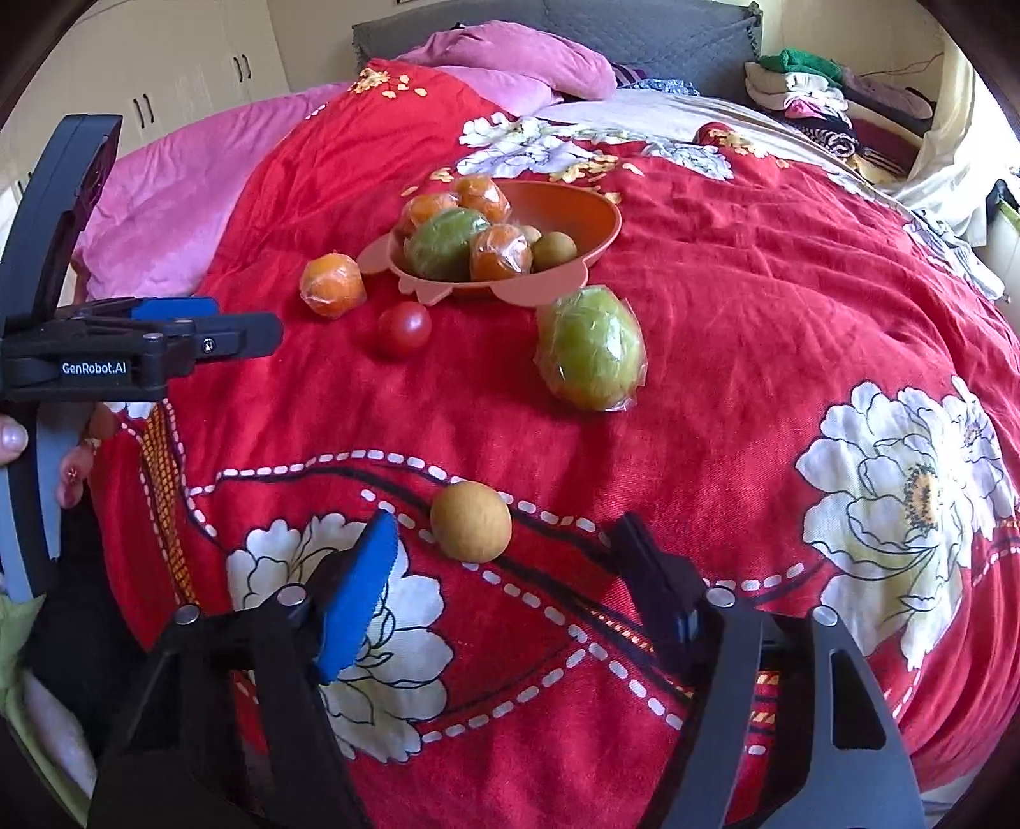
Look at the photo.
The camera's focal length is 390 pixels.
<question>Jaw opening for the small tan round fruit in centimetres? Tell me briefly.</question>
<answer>The small tan round fruit has a width of 2.6cm.</answer>
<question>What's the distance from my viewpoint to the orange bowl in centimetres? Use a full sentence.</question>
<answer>The orange bowl has a depth from the camera of 22.1cm.</answer>
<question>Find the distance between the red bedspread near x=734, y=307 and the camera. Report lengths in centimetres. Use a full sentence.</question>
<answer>Seen from the camera, the red bedspread lies at a depth of 16.2cm.</answer>
